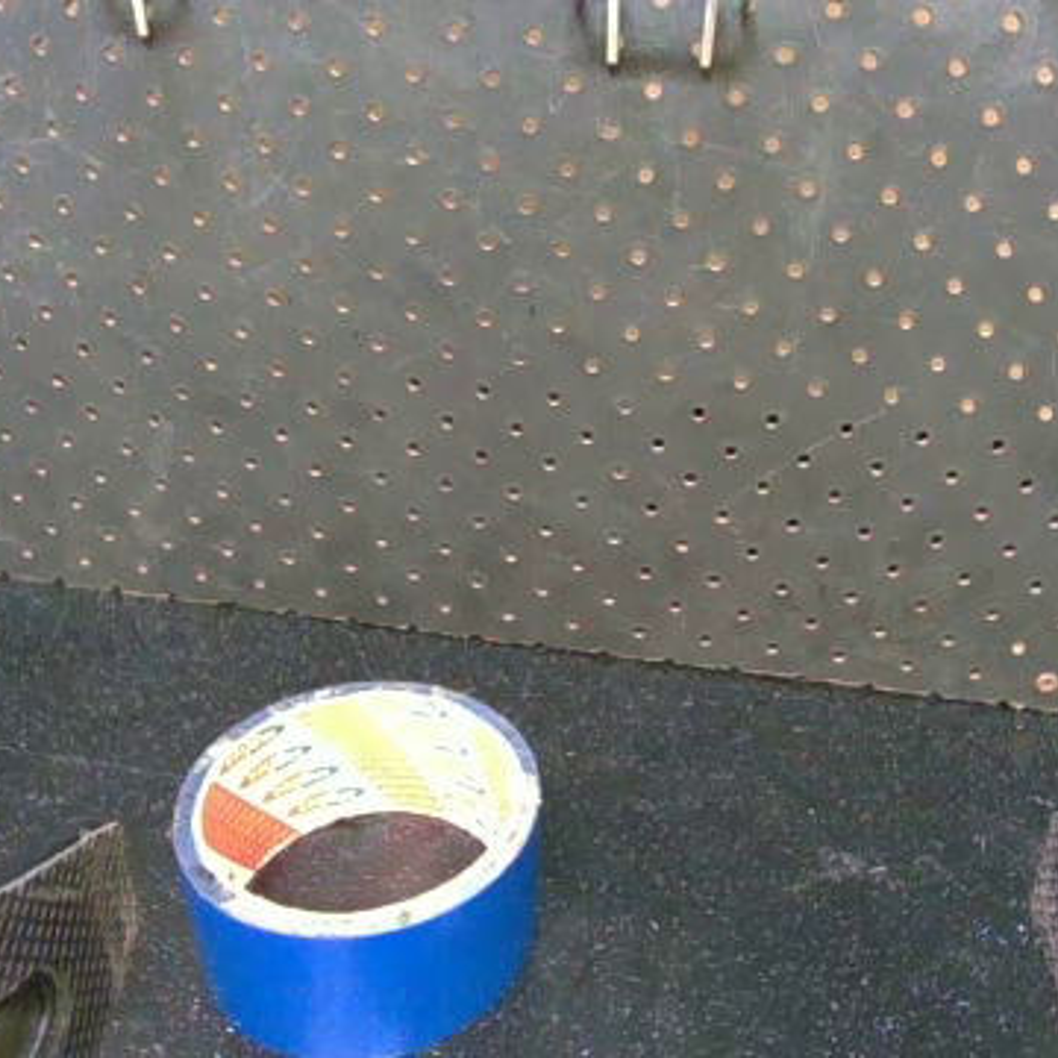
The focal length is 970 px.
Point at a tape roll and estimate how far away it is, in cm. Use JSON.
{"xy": [362, 797], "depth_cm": 29.9}
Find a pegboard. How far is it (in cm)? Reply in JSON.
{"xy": [930, 354], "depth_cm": 31.5}
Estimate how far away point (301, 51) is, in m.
0.306
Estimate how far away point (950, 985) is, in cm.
26.4
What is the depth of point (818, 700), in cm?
36.7
